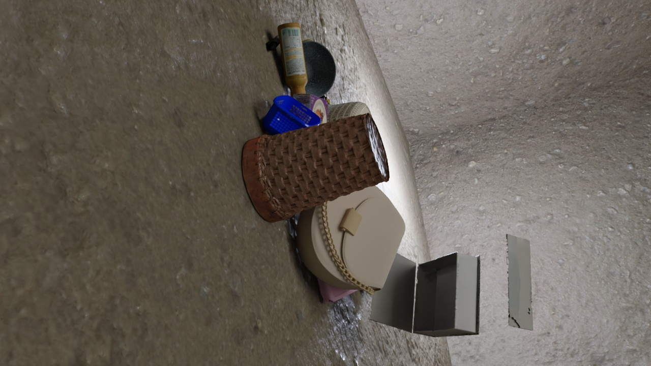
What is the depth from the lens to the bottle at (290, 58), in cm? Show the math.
Opposite edges: (288, 22), (298, 94)
Physical size across the view ≈ 16.6 cm
Apparent size = √((298 - 288)² + (94 - 22)²) = 73 px
Focal length ≈ 470 px
Depth = focal length · physical size / apparent size = 470 · 16.6 / 73 = 106.9 cm
